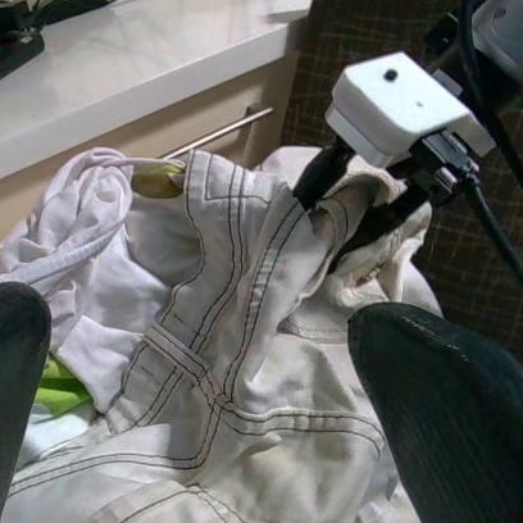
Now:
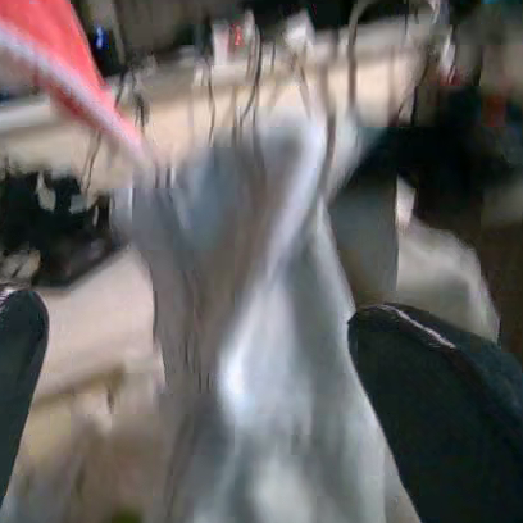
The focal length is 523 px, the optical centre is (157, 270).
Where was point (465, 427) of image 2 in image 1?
on the gripper
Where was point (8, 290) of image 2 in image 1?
on the gripper
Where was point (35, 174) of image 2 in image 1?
out of view
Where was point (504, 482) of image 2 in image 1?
on the gripper
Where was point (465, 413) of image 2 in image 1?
on the gripper
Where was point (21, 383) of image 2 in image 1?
on the gripper
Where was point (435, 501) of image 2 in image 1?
on the gripper
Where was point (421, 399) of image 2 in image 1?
on the gripper
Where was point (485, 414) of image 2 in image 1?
on the gripper
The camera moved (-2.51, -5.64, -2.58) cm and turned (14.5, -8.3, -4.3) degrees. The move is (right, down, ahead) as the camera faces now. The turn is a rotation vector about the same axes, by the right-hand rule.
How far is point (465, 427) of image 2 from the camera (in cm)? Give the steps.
Same point in image 1: it moves with the camera, so can't triangulate
Depth ~ 7.0 cm
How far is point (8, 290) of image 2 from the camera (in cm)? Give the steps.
Same point in image 1: it moves with the camera, so can't triangulate
Depth ~ 9.4 cm
